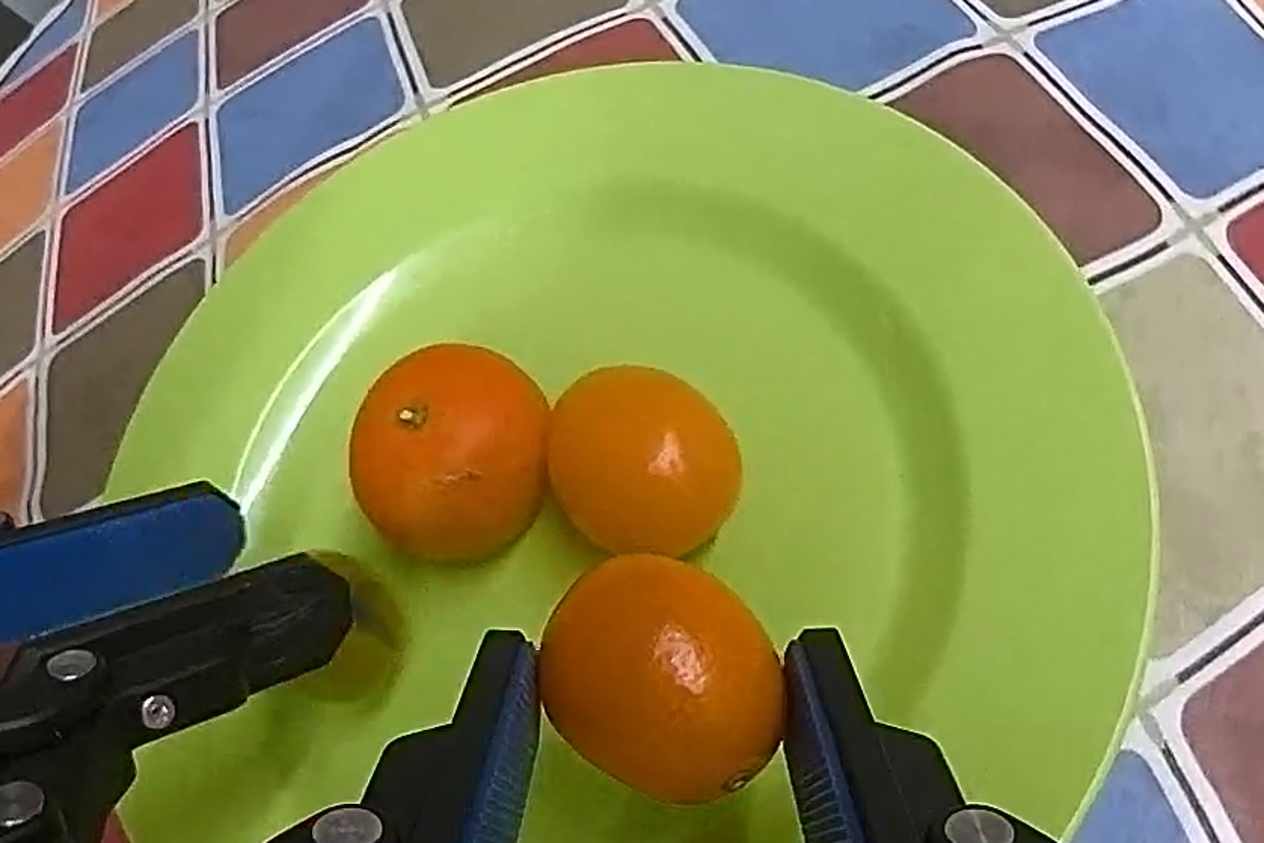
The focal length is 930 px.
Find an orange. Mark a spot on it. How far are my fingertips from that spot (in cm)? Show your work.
Where the fingertips would meet: at (667, 662), depth ≈ 12.9 cm
Orange: at (658, 676), depth ≈ 10.8 cm
Ahead = object depth - fingertip depth = 10.8 - 12.9 = -2.1 cm
Right of the fingertips ≈ -0.1 cm
Down from the fingertips ≈ -0.4 cm
Distance = √(ahead² + right² + down²) = √((-2.1)² + (-0.1)² + (-0.4)²) = 2.1 cm
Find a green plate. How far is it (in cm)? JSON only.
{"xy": [917, 377], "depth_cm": 17.0}
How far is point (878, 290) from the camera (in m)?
0.179
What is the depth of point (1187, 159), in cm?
19.2
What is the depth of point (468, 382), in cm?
16.3
